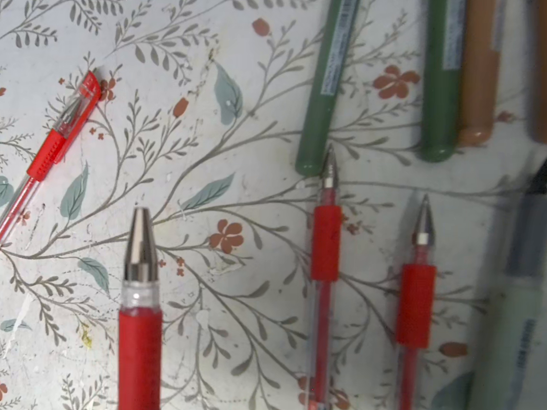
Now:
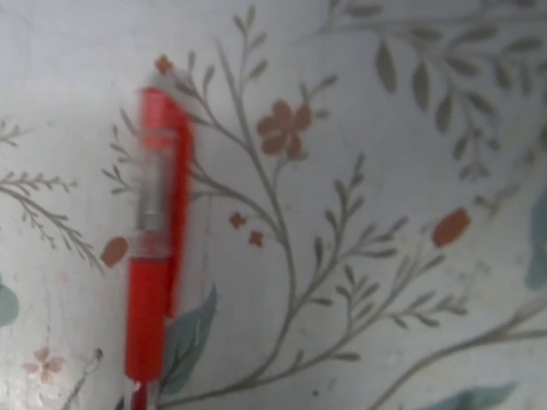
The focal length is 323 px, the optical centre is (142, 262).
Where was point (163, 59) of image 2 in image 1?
[61, 79]
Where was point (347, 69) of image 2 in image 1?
[125, 60]
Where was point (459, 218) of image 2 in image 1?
[183, 102]
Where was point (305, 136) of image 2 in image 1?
[113, 90]
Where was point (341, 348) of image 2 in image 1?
[144, 177]
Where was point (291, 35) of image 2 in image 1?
[103, 55]
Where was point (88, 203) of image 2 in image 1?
[37, 140]
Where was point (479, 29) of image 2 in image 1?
[172, 29]
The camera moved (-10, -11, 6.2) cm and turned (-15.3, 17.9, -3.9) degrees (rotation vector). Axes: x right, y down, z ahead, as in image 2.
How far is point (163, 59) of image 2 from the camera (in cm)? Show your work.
In image 1: (61, 79)
Lens distortion: small, but non-square pixels can throw off triangulation
Depth by eye: about 7.8 cm
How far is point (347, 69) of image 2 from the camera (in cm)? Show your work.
In image 1: (125, 60)
Lens distortion: small, but non-square pixels can throw off triangulation
Depth by eye: about 7.6 cm
